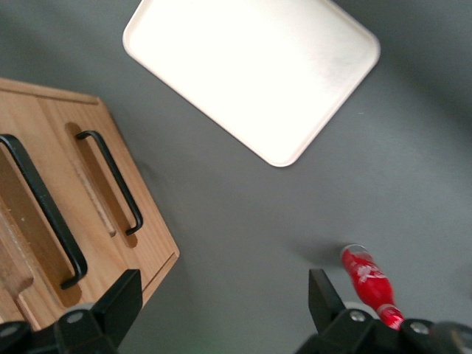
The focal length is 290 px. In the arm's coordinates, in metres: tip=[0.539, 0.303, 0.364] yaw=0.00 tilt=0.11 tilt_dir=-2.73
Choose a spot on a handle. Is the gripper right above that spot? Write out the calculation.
Handle: pixel (22, 158)
Going straight down, the gripper lands at: (256, 170)
Error right in the image ~ -0.212 m
Error up in the image ~ 0.055 m
Image right, in the arm's axes = (cos(yaw), sin(yaw)) = (cos(0.00), sin(0.00)) = (1.000, 0.000)
Image up, in the arm's axes = (-sin(yaw), cos(yaw)) = (0.000, 1.000)
Move = error right * image right + error up * image up = -0.212 * (1.000, 0.000) + 0.055 * (0.000, 1.000) = (-0.212, 0.055) m
New position = tip + move = (0.539, 0.303) + (-0.212, 0.055) = (0.327, 0.358) m
Length of the move = sqrt((-0.212)**2 + 0.055**2) = 0.219 m
Lined up (within 0.02 m)? 0.219 >= 0.02, so no
